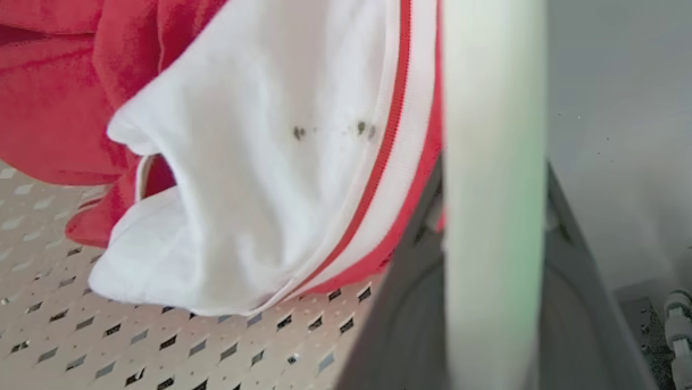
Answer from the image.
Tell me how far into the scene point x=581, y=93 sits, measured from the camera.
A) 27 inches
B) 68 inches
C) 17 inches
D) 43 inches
C) 17 inches
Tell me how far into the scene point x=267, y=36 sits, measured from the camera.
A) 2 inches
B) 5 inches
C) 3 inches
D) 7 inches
D) 7 inches
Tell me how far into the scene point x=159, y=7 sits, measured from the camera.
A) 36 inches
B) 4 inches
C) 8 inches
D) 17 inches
C) 8 inches
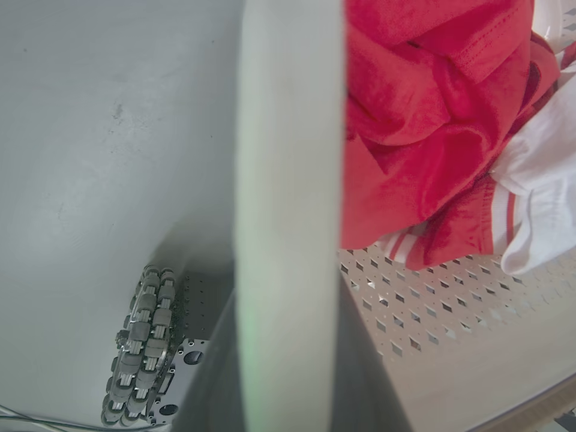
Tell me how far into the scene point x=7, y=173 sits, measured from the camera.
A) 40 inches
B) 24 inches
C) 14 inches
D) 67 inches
C) 14 inches
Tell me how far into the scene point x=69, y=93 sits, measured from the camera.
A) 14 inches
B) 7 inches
A) 14 inches
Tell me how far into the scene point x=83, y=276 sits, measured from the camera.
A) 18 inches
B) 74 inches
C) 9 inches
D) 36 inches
A) 18 inches
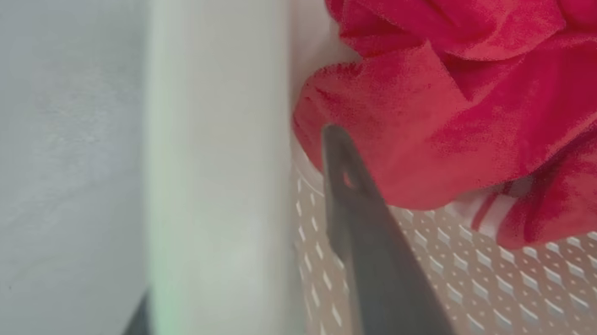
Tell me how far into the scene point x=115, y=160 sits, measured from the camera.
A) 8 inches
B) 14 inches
A) 8 inches
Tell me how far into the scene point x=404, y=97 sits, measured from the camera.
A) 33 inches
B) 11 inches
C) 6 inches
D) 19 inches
C) 6 inches
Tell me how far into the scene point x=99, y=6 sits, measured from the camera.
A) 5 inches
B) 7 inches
B) 7 inches
